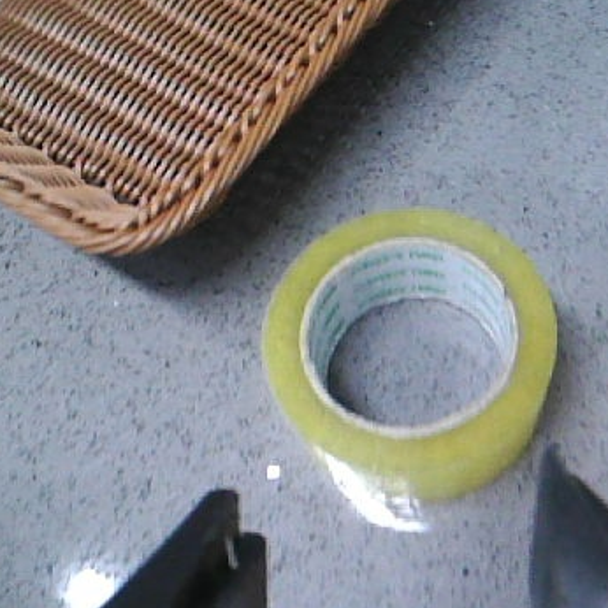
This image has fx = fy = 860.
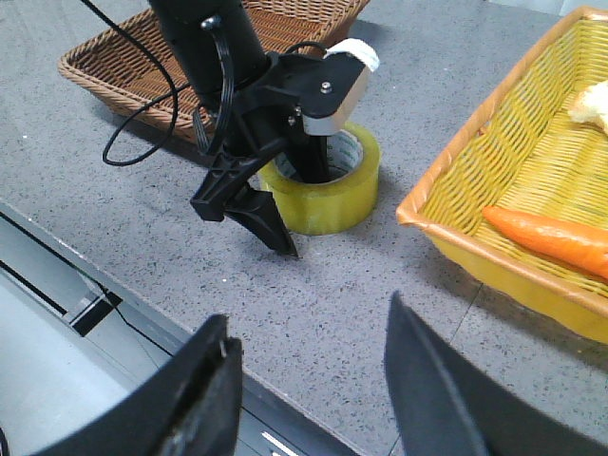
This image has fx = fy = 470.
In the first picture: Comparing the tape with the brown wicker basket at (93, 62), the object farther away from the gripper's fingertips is the brown wicker basket.
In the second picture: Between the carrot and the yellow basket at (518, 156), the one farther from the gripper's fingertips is the yellow basket.
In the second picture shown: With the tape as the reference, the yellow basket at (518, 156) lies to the right in the picture.
